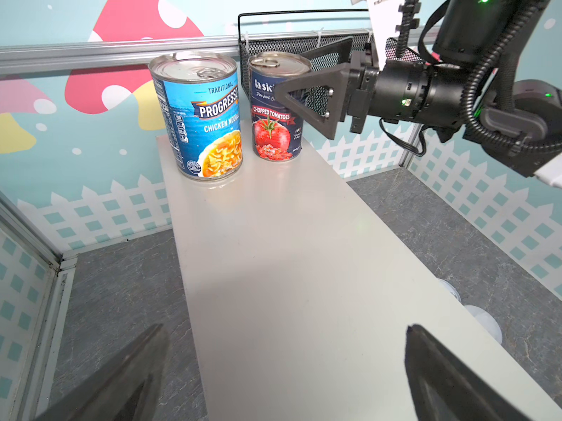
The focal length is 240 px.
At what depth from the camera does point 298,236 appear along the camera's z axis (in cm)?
24.4

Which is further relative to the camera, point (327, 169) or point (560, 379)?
point (560, 379)

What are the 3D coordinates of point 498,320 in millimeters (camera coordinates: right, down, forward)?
(506, 240, 552)

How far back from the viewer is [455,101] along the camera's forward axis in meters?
0.230

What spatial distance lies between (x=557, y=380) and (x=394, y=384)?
607 mm

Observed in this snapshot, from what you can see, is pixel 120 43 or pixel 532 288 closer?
pixel 120 43

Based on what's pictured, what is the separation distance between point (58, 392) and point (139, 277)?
0.713 ft

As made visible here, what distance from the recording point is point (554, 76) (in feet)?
1.750

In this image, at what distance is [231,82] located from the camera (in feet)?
0.773

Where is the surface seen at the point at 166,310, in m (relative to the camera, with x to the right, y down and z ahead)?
(-0.255, 0.207, 0.539)

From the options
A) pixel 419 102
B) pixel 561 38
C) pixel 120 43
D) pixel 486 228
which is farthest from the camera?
pixel 486 228

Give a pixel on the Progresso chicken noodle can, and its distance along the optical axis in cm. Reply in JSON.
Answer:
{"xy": [205, 116], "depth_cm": 23.5}

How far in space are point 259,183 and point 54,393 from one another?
52.4cm

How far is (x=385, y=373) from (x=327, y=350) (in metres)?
0.042

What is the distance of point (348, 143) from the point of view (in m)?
0.805

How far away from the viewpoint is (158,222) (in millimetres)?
708

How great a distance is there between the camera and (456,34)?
0.627 feet

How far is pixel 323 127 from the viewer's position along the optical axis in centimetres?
25.2
